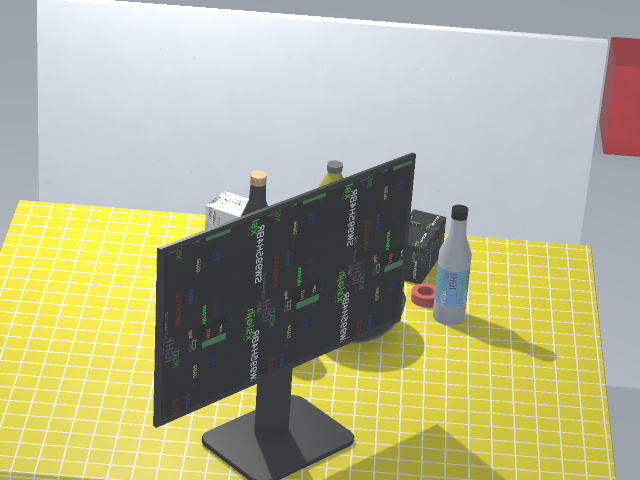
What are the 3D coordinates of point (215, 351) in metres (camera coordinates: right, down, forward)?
(-0.165, 0.176, 3.295)

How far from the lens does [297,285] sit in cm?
336.2

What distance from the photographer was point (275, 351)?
339.6 cm

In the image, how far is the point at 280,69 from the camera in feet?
14.081

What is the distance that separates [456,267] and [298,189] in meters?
0.723

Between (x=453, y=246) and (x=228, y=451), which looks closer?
(x=228, y=451)

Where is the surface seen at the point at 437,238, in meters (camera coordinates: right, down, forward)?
(0.226, -0.003, 4.009)

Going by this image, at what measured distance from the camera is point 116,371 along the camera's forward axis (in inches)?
144.05

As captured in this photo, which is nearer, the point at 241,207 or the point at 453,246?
the point at 453,246

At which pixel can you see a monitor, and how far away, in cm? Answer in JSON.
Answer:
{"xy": [279, 312], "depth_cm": 336.1}

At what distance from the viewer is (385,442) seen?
3523 millimetres

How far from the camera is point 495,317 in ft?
12.747

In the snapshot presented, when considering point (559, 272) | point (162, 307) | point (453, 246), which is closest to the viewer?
point (162, 307)

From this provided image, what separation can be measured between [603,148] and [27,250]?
8.835 feet

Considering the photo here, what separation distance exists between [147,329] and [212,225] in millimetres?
351

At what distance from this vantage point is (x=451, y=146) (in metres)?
4.359

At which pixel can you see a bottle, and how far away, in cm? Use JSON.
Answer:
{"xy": [453, 271], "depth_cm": 379.4}

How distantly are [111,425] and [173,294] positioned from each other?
0.435 metres

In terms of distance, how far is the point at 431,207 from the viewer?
443.5 cm
